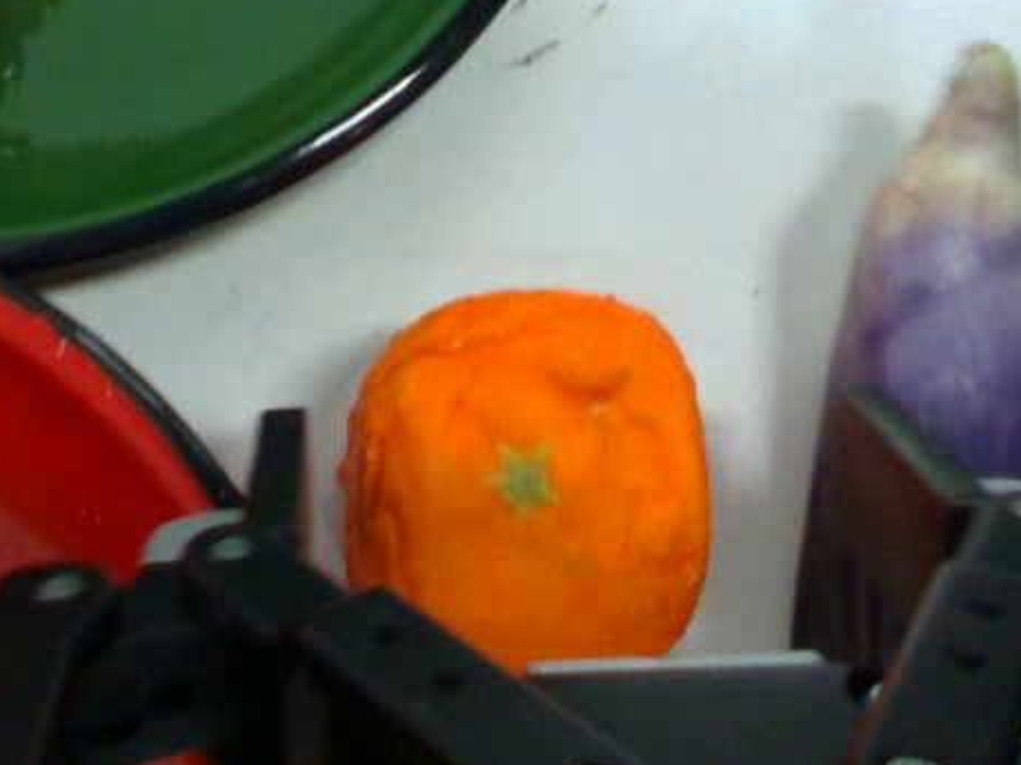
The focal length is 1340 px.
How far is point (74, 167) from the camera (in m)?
0.255
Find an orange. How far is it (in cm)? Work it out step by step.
Pixel: (528, 428)
Endpoints: (342, 490), (708, 470)
Span in the image = √((708 - 342)² + (490 - 470)²) = 367 px
Real span ≈ 5.8 cm
Depth = focal length × real span / span in the image = 1340 × 5.8 / 367 = 21.2 cm
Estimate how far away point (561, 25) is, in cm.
27.5
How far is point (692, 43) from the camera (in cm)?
27.3
